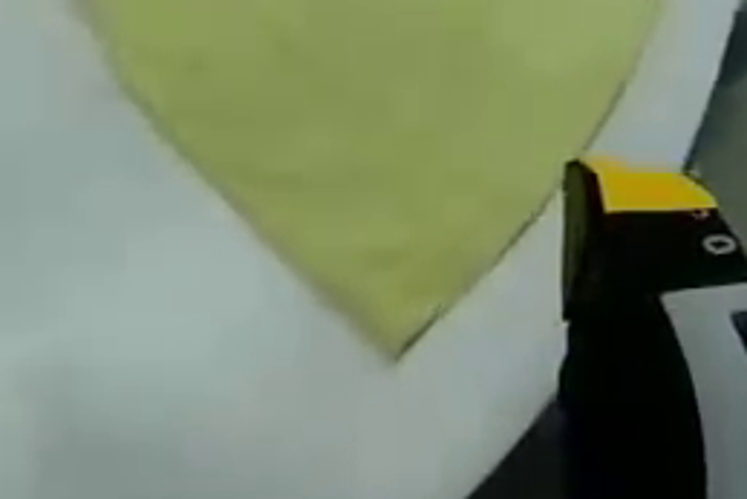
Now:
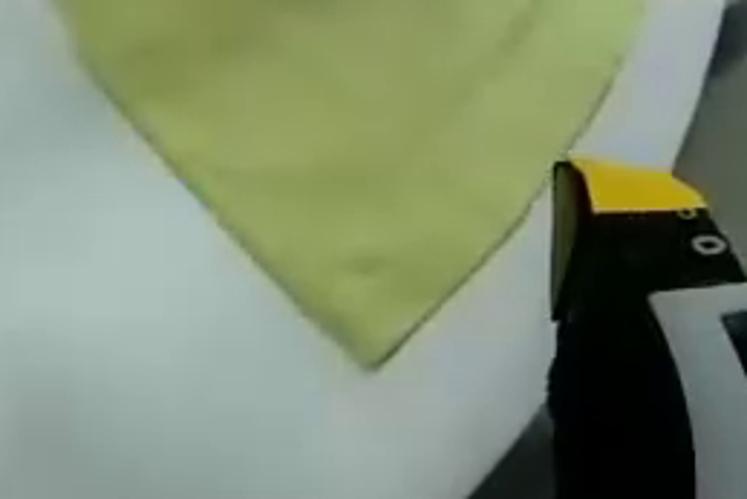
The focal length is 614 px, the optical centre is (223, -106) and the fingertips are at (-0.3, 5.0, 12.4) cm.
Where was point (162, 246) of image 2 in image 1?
[193, 250]
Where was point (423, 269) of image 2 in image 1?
[442, 263]
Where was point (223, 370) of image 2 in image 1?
[251, 363]
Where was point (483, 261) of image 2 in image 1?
[501, 254]
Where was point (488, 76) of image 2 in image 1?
[505, 80]
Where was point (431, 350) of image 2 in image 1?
[451, 339]
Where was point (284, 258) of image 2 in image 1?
[307, 256]
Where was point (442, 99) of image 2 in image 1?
[462, 103]
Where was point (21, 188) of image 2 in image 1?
[58, 201]
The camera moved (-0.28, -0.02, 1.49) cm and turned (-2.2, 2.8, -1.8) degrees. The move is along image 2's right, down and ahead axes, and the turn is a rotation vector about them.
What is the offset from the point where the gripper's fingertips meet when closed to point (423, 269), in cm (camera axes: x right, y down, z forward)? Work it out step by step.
In image 1: (442, 263)
Lens distortion: too large to triangulate
Depth ≈ 16.3 cm
Right of the camera ≈ 6.4 cm
Down from the camera ≈ 12.1 cm
Offset = (right, down, depth) - fingertips = (6.4, 12.1, 16.3) - (-0.3, 5.0, 12.4) = (6.7, 7.1, 3.9) cm
Would the fingertips close on that exact spot? no
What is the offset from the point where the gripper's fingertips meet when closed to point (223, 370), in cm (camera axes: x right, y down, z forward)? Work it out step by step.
In image 1: (251, 363)
Lens distortion: too large to triangulate
Depth ≈ 13.5 cm
Right of the camera ≈ 0.0 cm
Down from the camera ≈ 13.5 cm
Offset = (right, down, depth) - fingertips = (0.0, 13.5, 13.5) - (-0.3, 5.0, 12.4) = (0.3, 8.5, 1.1) cm
Would the fingertips close on that exact spot? no
